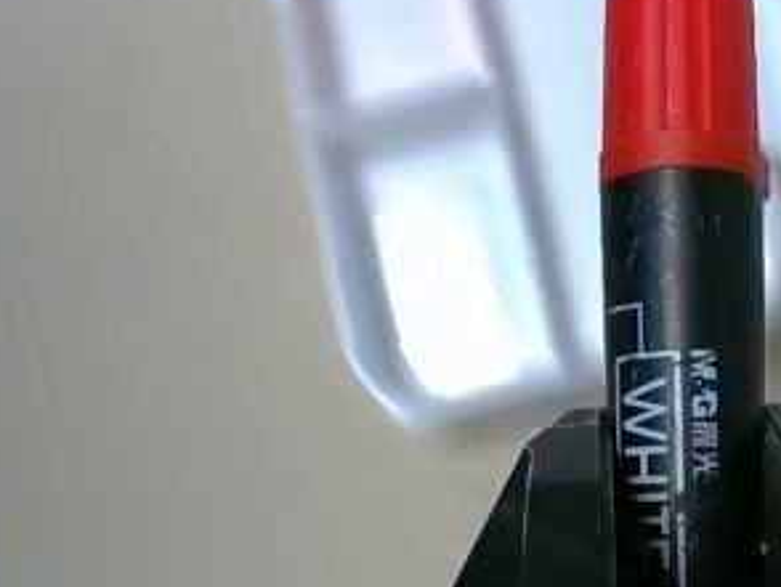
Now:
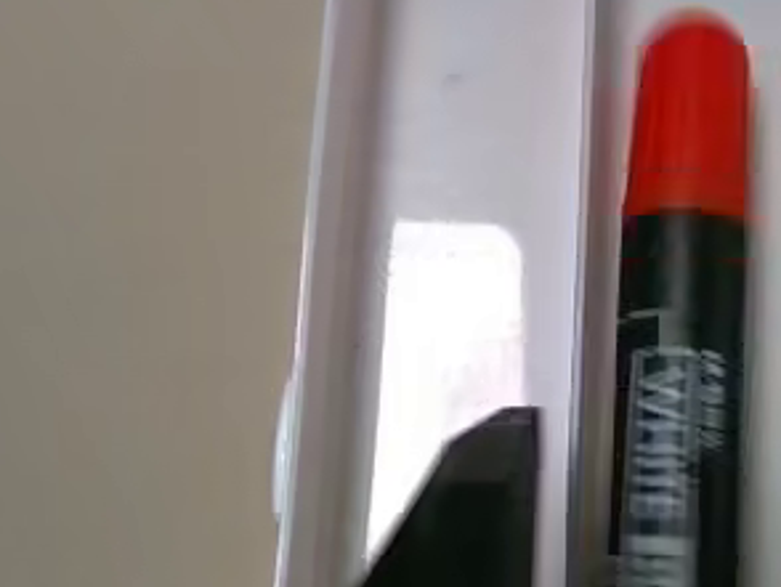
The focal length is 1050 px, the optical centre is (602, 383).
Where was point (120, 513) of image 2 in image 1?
[186, 76]
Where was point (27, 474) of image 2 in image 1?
[120, 72]
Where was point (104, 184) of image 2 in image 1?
out of view
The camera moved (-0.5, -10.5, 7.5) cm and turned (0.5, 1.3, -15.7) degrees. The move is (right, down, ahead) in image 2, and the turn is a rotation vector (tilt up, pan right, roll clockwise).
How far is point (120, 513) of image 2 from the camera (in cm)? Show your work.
In image 1: (186, 76)
Lens distortion: small
Corrected for the turn = (186, 76) rotated by (-0.5, -1.3, 15.7) degrees = (258, -21)
Shift in y = -21 − 513 = -534 px
Pixels from centre = -21 − 383 = -404 px
Depth = (focal length × move down − pixels from centre × move ahead) / shift = (1050 × (-10.5) − (-404) × 7.5) / (-534) = (-11025 − (-3030)) / (-534) = -7995 / (-534) = 15.0 cm
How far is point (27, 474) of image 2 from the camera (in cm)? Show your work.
In image 1: (120, 72)
Lens distortion: small
Corrected for the turn = (120, 72) rotated by (-0.5, -1.3, 15.7) degrees = (195, -44)
Shift in y = -44 − 474 = -518 px
Pixels from centre = -44 − 383 = -427 px
Depth = (focal length × move down − pixels from centre × move ahead) / shift = (1050 × (-10.5) − (-427) × 7.5) / (-518) = (-11025 − (-3202.5)) / (-518) = -7822.5 / (-518) = 15.1 cm
